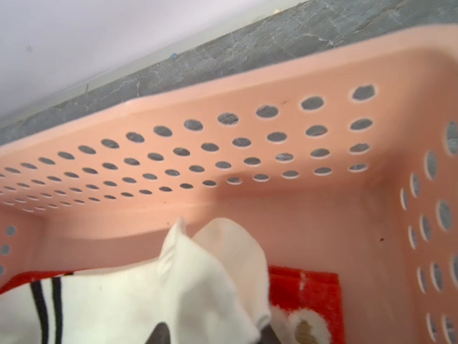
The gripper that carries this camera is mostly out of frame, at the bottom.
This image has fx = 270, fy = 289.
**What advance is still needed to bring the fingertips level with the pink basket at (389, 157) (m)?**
0.041 meters

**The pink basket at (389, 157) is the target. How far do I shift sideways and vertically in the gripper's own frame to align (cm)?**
7.2 centimeters right, 4.9 centimeters up

